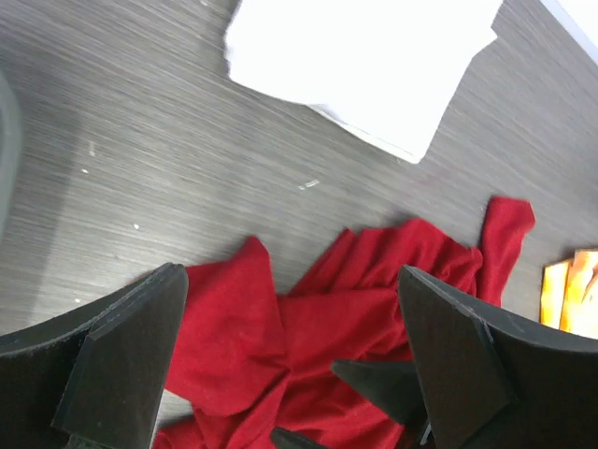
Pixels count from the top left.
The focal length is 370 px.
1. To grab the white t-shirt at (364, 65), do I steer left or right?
right
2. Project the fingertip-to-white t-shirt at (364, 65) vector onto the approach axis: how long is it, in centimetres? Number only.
20
